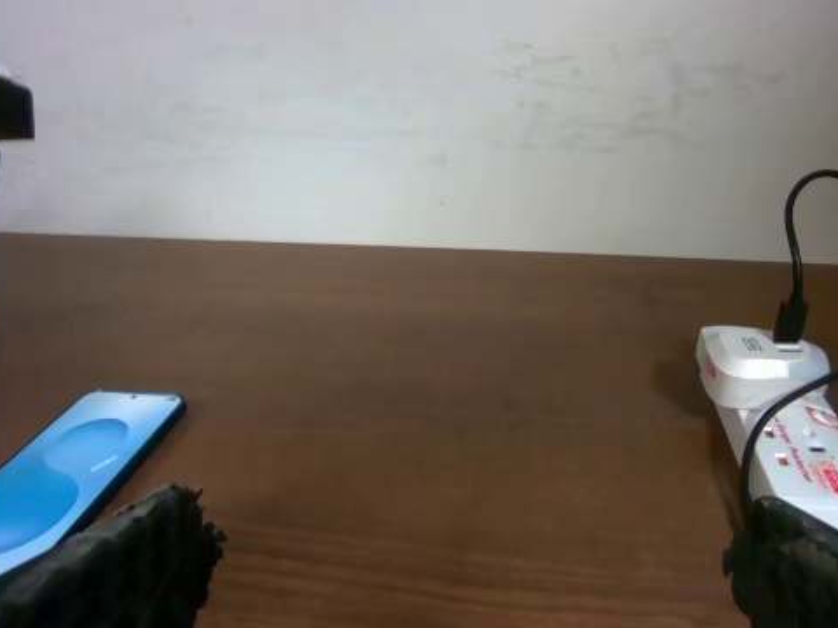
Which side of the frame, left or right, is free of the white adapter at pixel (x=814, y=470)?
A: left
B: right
A

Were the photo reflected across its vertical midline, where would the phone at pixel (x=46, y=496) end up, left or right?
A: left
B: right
B

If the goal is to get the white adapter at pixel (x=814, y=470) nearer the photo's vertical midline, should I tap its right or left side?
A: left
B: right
B

